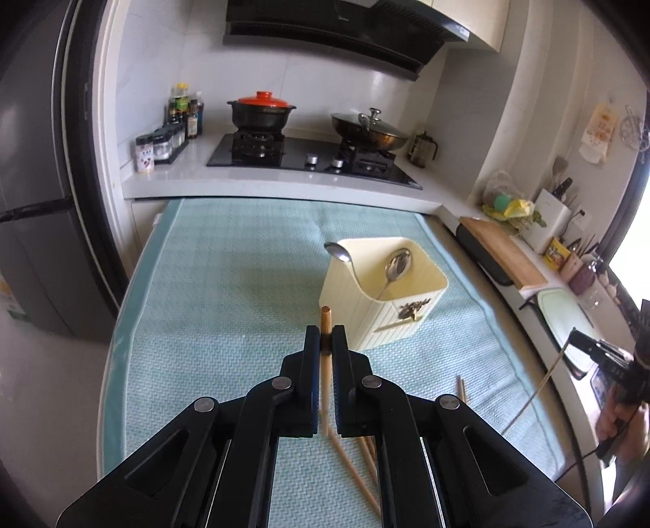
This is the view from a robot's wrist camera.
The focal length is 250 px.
(1) Work out which of the holder @ (400,264) and point (394,106) is closer to the camera.
Solution: the holder @ (400,264)
(2) Distance of point (405,89) from the lens?
Solution: approx. 39.5 in
(3) How much distance separates the camera from point (270,83)?
Solution: approx. 35.0 in
